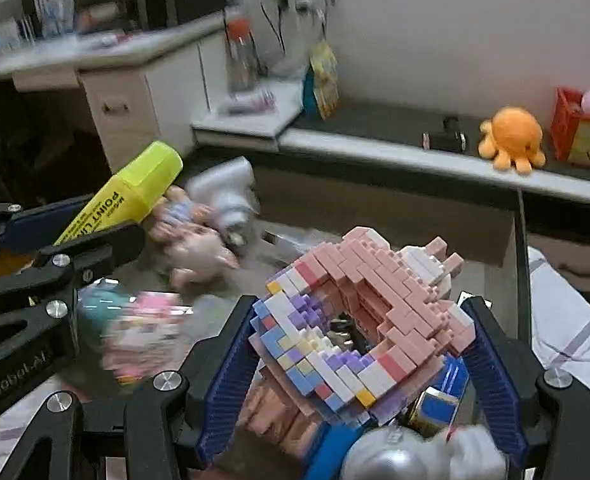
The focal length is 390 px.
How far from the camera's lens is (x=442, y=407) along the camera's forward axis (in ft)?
0.532

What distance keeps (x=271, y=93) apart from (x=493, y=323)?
126.8 centimetres

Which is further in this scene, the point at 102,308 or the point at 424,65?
the point at 424,65

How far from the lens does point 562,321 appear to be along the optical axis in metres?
0.219

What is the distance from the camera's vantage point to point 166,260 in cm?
27.7

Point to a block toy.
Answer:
(361, 330)

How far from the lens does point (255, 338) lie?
0.344ft

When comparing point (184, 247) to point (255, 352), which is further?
point (184, 247)

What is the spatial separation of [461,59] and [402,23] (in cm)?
21.7

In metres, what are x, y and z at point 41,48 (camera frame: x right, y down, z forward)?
(-1.214, -0.820, 1.370)

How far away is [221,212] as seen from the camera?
285 mm

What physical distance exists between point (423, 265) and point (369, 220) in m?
0.201

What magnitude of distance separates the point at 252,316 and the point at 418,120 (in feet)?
3.794

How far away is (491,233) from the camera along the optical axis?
26.7 centimetres

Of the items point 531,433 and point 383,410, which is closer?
point 531,433

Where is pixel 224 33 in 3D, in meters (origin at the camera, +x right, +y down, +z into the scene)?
(-0.258, -0.672, 1.164)

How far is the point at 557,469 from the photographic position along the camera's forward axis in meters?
0.046

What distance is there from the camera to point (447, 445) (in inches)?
5.46
